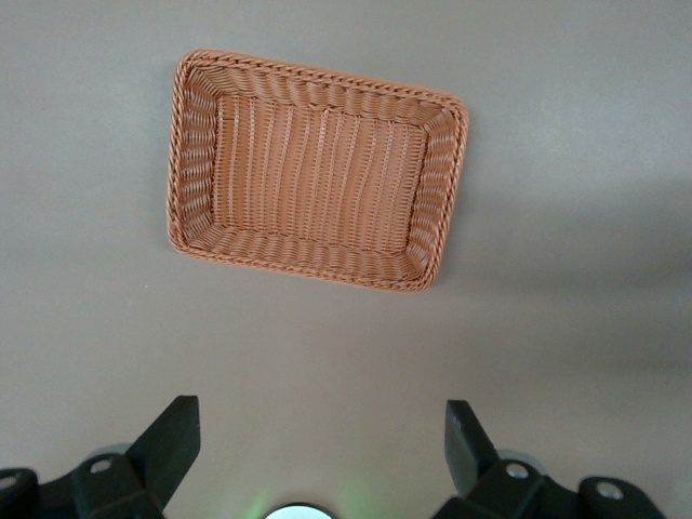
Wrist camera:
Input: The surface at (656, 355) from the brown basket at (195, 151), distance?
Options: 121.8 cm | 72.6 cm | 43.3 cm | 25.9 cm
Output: 72.6 cm
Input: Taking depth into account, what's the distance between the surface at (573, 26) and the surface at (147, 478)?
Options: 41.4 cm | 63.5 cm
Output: 63.5 cm
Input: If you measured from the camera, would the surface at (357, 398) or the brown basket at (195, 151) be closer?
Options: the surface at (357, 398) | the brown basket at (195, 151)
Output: the brown basket at (195, 151)
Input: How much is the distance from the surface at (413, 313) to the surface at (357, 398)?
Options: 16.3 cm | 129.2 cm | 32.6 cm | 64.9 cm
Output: 16.3 cm
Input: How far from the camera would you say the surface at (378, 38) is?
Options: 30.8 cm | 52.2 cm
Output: 52.2 cm
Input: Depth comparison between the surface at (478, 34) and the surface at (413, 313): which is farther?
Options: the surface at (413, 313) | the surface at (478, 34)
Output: the surface at (413, 313)
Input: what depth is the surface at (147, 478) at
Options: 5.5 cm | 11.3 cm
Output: 11.3 cm
